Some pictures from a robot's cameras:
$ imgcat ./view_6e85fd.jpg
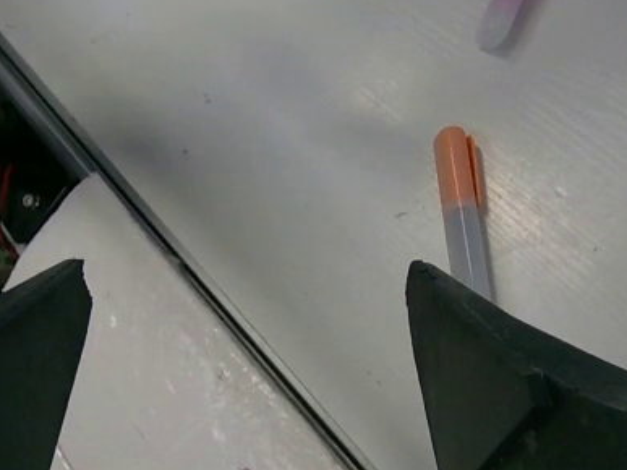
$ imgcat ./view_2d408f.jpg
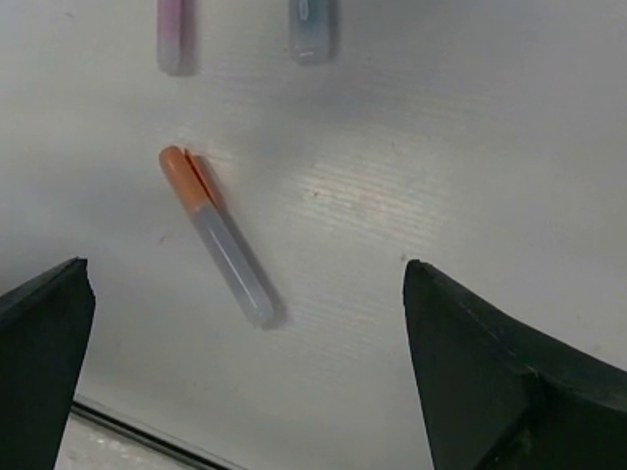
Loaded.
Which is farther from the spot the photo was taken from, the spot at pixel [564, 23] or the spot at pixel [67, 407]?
the spot at pixel [564, 23]
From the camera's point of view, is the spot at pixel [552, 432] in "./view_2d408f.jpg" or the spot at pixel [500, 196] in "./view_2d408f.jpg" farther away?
the spot at pixel [500, 196] in "./view_2d408f.jpg"
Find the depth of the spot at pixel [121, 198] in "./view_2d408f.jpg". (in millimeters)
~397 millimeters
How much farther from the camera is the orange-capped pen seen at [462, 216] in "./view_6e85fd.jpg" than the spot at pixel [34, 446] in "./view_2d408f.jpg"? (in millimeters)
216 millimeters
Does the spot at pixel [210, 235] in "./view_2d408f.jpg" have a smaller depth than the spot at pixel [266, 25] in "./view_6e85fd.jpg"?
yes
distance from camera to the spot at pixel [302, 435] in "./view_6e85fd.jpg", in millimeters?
~355 millimeters
